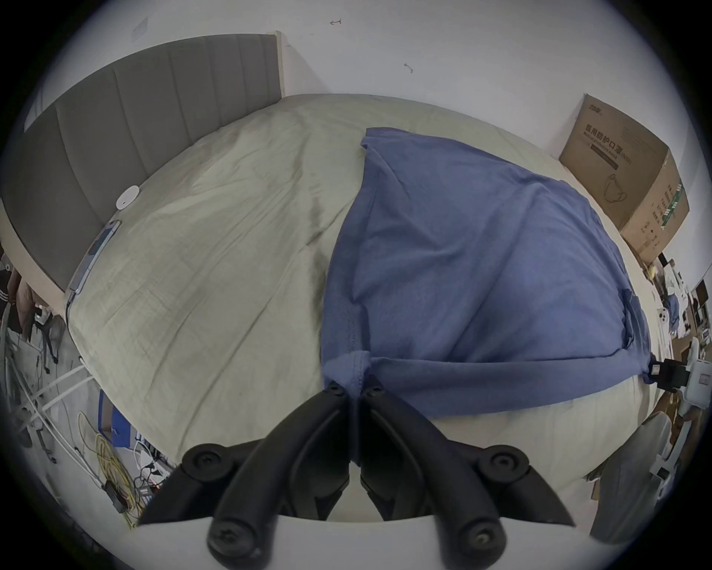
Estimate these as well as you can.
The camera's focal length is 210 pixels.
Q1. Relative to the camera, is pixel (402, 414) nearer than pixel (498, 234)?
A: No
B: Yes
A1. B

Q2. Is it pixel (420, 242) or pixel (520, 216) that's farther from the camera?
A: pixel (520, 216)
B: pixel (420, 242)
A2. A

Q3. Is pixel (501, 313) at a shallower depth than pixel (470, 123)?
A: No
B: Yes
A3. B

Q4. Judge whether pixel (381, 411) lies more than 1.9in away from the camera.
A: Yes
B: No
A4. A

